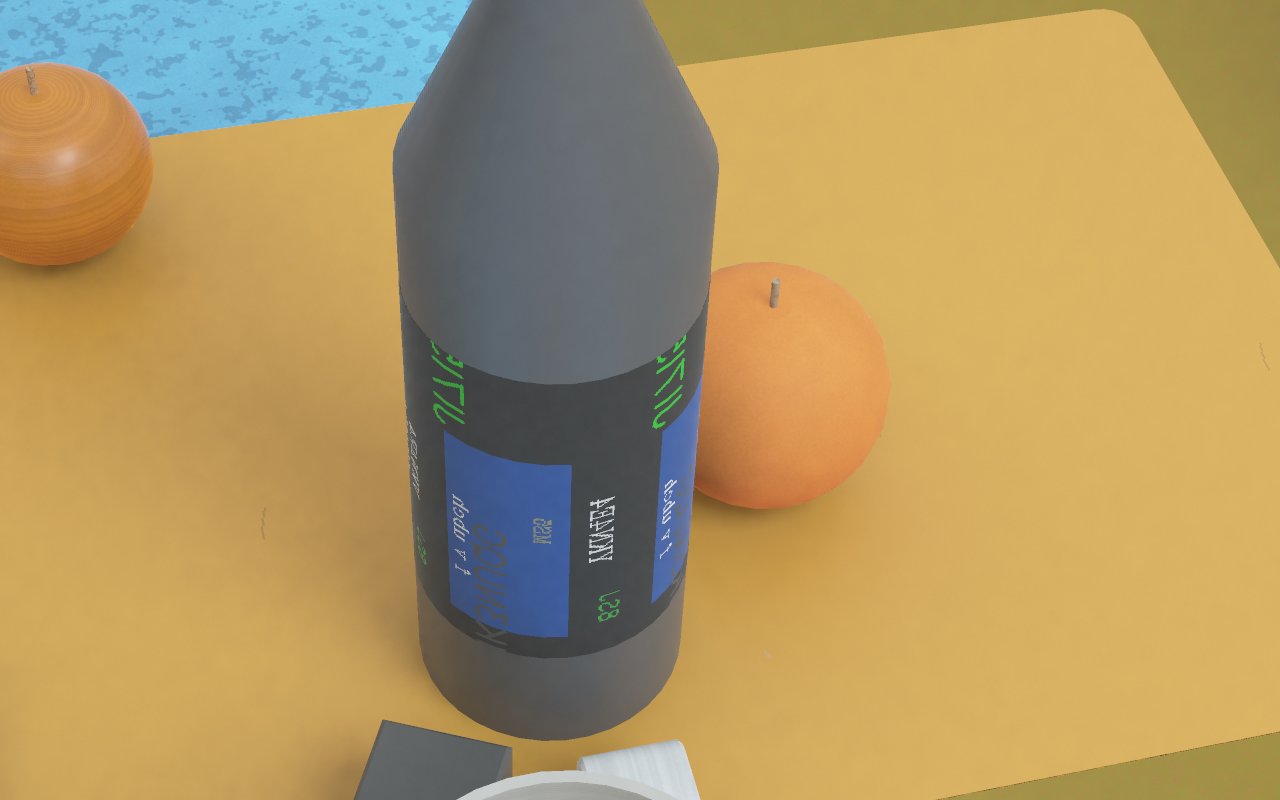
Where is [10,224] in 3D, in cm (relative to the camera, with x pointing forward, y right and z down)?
(75.1, -19.7, -5.5)

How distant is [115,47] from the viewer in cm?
86.2

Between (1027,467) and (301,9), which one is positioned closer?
(1027,467)

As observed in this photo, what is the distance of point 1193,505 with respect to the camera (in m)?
0.738

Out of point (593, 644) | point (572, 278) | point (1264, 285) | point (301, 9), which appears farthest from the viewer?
point (301, 9)

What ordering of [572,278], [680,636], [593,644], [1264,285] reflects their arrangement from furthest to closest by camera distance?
[1264,285]
[680,636]
[593,644]
[572,278]

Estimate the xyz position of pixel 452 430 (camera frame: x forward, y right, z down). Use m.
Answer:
(0.586, -0.046, 0.007)

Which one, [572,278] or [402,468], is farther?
[402,468]

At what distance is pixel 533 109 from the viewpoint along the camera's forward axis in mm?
517

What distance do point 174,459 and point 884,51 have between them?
0.307 m

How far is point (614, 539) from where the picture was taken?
0.610 meters

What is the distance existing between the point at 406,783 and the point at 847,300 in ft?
0.642

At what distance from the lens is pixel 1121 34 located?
2.906 ft

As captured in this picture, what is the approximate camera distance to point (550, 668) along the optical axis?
647 mm

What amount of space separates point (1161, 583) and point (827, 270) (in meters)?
0.158

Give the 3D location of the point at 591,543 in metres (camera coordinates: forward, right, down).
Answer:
(0.608, -0.012, 0.036)

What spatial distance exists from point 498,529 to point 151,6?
0.355 metres

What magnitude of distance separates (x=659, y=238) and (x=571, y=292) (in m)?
0.023

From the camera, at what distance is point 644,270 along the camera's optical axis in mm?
541

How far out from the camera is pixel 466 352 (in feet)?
1.839

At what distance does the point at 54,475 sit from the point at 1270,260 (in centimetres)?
40.5

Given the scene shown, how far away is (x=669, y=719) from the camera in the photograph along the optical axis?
67.9 cm
